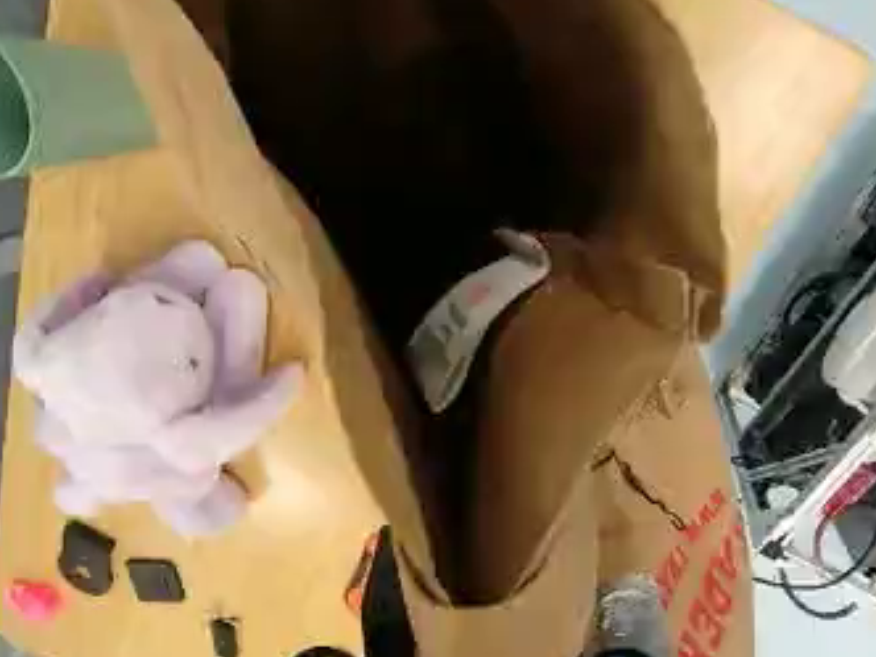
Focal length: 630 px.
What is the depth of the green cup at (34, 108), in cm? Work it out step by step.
Physical span ≈ 8.2 cm
Opposite edges: (34, 38), (34, 170)
Span in the image = 170 - 38 = 132 px
Depth = focal length * physical span / span in the image = 630 * 8.2 / 132 = 39.1 cm
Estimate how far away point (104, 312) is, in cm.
45.6
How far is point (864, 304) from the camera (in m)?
0.78
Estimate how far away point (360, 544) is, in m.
0.69
